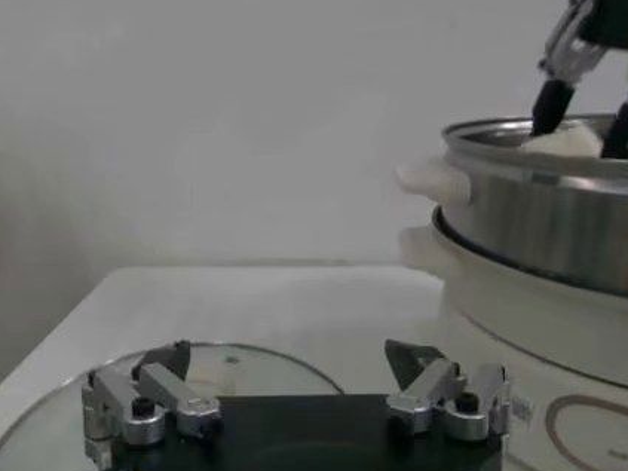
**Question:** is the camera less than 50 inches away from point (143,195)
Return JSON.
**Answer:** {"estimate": true}

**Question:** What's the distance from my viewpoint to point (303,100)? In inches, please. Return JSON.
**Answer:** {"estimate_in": 25.6}

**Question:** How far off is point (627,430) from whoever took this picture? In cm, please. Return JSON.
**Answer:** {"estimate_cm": 29.3}

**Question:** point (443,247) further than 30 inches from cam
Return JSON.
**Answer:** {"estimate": false}

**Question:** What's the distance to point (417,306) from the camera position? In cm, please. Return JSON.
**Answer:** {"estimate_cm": 59.5}

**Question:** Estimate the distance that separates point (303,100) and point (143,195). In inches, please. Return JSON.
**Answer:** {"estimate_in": 10.5}

